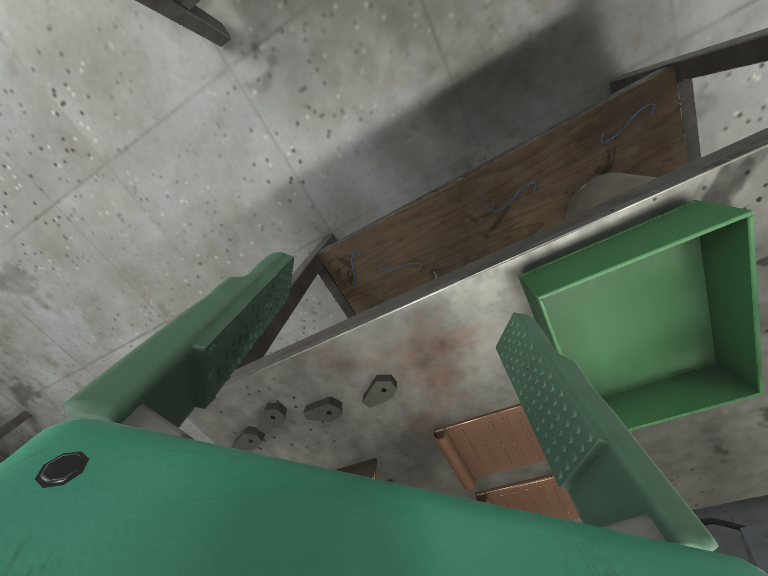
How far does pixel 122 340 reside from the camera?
145.6 cm

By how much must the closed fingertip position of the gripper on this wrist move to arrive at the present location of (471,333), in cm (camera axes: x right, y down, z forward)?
(9.0, 4.3, 19.5)

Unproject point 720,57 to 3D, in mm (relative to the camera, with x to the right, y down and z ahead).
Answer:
(673, -461, 608)

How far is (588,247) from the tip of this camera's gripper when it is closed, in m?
0.24

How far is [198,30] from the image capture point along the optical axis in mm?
820

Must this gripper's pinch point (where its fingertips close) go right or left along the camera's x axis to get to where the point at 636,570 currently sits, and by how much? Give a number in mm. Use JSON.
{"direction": "right", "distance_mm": 27}

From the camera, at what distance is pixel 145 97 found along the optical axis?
3.322ft

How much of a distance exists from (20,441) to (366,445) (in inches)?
104.99

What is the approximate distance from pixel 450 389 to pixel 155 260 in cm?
138.5

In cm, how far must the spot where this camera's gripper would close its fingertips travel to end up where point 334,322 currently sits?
123.3

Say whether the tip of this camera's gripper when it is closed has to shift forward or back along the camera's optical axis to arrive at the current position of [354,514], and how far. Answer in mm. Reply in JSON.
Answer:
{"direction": "back", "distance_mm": 107}

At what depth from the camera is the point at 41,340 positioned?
1484mm

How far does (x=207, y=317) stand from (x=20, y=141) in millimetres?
1699

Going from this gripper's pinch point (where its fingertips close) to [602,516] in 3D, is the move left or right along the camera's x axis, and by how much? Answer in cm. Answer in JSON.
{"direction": "right", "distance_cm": 4.9}

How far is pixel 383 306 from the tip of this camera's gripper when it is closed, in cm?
23.0

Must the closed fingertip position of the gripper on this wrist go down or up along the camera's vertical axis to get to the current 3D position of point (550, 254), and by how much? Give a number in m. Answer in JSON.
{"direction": "up", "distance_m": 0.041}

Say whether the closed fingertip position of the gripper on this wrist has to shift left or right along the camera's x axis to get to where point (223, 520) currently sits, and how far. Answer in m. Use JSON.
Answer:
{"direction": "left", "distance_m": 0.026}

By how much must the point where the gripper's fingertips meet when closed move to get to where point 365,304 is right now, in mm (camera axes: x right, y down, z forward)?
(-70, 47, 871)

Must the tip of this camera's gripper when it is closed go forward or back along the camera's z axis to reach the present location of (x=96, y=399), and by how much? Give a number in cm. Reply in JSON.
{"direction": "back", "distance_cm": 8.9}

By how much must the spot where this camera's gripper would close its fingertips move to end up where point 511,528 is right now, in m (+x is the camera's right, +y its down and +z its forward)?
(0.010, 0.026, -0.103)
